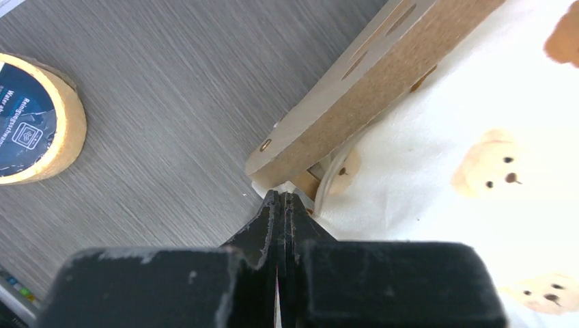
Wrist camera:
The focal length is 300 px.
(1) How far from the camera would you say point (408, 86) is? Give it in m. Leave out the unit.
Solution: 0.092
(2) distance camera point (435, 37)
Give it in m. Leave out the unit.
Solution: 0.083
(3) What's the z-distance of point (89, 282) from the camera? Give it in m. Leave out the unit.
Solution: 0.032
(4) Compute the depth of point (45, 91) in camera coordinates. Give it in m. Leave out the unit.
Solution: 0.242
